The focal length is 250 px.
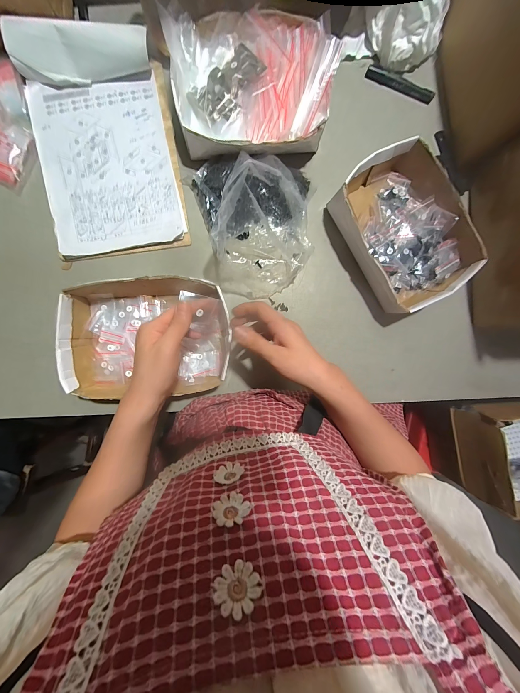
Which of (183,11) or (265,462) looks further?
(183,11)

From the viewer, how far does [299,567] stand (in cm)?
16.0

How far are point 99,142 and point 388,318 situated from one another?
591 millimetres

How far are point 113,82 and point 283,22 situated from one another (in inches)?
11.45

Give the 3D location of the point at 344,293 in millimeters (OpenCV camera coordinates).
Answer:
(157, -101, 456)

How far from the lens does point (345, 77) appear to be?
44.1cm

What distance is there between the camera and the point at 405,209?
44.1cm

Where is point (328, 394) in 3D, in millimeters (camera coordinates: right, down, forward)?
(83, 57, 301)

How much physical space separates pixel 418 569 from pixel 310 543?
0.066 metres

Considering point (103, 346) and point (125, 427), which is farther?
point (103, 346)

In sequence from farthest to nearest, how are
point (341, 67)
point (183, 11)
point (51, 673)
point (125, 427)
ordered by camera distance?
point (341, 67) > point (183, 11) > point (125, 427) > point (51, 673)

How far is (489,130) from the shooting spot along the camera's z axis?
0.418 meters

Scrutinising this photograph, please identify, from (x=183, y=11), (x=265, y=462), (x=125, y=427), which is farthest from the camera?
(x=183, y=11)

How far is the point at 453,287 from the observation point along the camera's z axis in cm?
40.6

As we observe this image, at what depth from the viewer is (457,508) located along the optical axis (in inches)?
11.24

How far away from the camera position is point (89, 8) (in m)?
0.385

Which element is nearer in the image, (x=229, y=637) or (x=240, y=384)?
(x=229, y=637)

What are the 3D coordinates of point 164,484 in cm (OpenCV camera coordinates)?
(-8.9, 12.7, 23.1)

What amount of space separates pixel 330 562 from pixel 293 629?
0.040 metres

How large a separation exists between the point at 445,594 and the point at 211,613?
13.7cm

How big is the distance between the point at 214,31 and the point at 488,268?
24.77 inches

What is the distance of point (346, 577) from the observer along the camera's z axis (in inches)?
6.34

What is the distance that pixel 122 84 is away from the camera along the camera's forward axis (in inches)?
15.32
